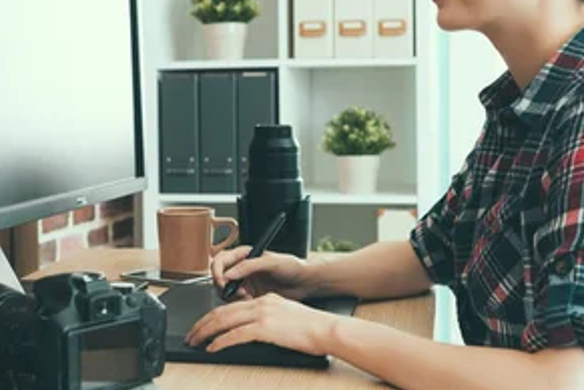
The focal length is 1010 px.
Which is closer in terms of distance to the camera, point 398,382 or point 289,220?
point 398,382

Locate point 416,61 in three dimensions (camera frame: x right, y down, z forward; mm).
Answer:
(335, -361, 2725)

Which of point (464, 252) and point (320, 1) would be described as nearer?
point (464, 252)

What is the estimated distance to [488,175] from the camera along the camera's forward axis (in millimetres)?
1235

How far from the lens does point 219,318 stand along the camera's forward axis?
1110 millimetres

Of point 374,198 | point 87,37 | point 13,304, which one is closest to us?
point 13,304

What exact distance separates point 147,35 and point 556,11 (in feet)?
5.93

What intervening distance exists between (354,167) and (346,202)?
10 cm

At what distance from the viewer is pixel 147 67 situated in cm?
278

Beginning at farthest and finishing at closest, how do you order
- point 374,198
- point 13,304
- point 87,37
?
1. point 374,198
2. point 87,37
3. point 13,304

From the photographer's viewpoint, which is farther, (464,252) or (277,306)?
(464,252)

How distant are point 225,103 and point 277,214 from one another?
126 cm

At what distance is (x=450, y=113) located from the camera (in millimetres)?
3190

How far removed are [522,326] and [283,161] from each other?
49 cm

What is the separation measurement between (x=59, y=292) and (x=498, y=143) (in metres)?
0.62

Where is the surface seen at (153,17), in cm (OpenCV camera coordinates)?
(-39, -50, 283)

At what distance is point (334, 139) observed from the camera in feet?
9.13

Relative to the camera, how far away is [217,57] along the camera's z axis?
282 cm

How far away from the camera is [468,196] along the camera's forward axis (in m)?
1.34

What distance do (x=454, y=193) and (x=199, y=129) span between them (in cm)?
141

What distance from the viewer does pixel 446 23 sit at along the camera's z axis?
1243mm

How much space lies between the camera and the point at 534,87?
3.75 feet

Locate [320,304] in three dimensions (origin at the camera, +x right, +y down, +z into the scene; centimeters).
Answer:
(4, 15, 138)
